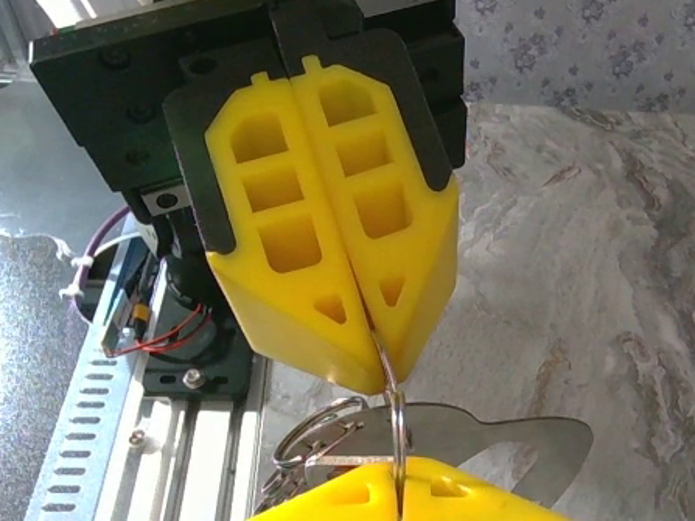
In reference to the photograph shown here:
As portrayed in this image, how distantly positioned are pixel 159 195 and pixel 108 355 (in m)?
0.28

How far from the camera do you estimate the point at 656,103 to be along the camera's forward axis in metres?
0.71

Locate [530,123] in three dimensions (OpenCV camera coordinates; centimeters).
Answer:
(19.4, -14.5, 62.9)

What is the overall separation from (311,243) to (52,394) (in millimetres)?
364

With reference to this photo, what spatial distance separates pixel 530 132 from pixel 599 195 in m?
0.10

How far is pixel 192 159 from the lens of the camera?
12.2 centimetres

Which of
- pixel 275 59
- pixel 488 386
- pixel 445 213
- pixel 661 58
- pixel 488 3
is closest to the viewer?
pixel 445 213

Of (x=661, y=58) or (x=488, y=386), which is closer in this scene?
(x=488, y=386)

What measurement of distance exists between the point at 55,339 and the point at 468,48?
1.642ft

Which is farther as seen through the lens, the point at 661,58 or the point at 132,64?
the point at 661,58

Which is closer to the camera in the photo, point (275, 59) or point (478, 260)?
point (275, 59)

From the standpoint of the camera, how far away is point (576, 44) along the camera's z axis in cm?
65.7

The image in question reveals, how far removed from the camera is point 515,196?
1.822 ft

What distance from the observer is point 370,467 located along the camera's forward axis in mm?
88

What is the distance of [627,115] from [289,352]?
64.1 centimetres

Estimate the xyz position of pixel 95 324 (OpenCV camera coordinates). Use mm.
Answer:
(-182, 46, 454)

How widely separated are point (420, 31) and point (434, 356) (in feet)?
1.02

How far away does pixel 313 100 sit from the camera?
4.91 inches

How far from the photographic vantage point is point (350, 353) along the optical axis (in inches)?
4.29

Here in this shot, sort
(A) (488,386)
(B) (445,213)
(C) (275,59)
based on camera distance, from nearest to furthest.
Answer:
(B) (445,213) < (C) (275,59) < (A) (488,386)

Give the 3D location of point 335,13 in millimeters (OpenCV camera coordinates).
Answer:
(-3, -55, 135)

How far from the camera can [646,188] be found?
1.864 ft

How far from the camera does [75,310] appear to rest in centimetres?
46.0
